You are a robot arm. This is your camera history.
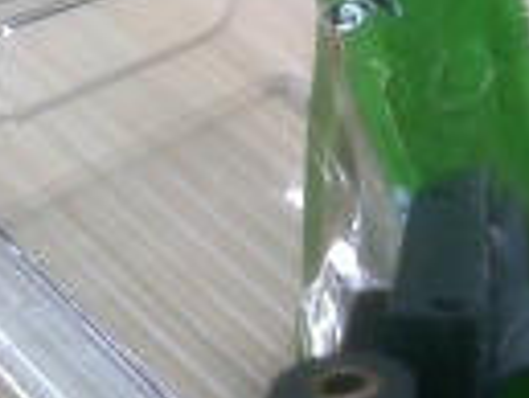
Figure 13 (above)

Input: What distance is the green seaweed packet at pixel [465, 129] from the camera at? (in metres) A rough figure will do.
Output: 0.11
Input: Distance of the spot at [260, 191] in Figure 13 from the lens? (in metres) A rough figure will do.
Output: 0.31
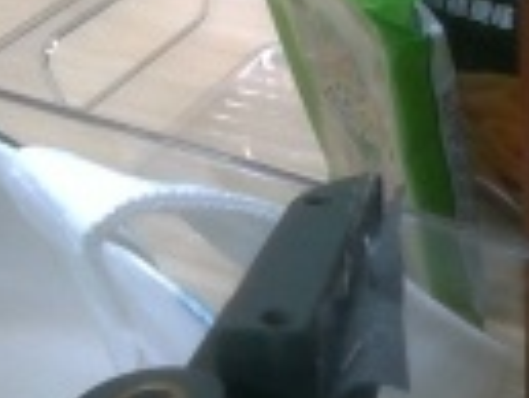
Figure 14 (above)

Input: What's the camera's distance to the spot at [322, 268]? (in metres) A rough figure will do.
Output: 0.08
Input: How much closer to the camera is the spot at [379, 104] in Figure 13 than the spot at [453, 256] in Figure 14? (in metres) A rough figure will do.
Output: 0.09
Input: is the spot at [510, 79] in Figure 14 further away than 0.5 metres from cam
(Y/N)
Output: N
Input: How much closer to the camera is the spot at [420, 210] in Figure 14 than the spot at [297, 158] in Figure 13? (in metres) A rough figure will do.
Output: 0.10
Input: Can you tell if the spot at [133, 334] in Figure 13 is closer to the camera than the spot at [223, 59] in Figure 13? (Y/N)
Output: Y
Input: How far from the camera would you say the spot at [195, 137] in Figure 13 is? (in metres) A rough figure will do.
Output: 0.32
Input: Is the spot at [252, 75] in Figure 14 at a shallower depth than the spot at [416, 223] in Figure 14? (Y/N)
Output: N
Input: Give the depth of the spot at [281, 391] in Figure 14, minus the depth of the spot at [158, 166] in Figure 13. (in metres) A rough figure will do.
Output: -0.24
